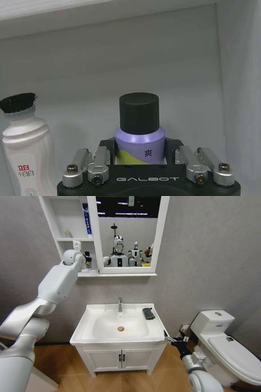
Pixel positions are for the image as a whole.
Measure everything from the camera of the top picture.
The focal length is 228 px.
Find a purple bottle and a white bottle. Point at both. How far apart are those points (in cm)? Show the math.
Purple bottle: pixel (140, 144), depth ≈ 18.8 cm
White bottle: pixel (28, 162), depth ≈ 19.1 cm
Offset in the image plane ≈ 9.6 cm
Depth offset = 19.1 − 18.8 = 0.3 cm
Total distance = √(offset in the image plane² + depth offset²) = √(9.6² + 0.3²) = 9.6 cm
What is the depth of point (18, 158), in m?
0.190
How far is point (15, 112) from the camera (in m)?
0.188
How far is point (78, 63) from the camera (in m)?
0.250
